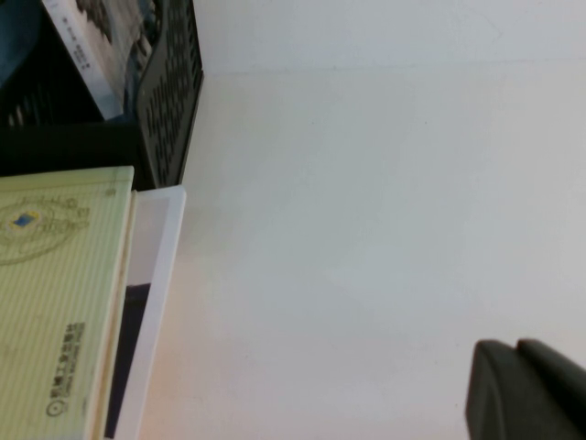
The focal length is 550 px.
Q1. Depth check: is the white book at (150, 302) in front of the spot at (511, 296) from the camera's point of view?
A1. yes

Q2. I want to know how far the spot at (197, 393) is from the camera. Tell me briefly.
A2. The spot at (197, 393) sits 11 inches from the camera.

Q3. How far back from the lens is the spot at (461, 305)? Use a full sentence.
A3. The spot at (461, 305) lies at roughly 13 inches from the camera.

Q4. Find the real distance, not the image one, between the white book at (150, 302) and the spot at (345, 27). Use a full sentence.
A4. The spot at (345, 27) lies at a distance from the white book at (150, 302) of about 15 inches.

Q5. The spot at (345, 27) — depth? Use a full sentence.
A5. Seen from the camera, the spot at (345, 27) lies at a depth of 22 inches.

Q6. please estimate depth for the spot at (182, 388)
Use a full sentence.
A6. From the viewpoint of this photo, the spot at (182, 388) is 12 inches away.

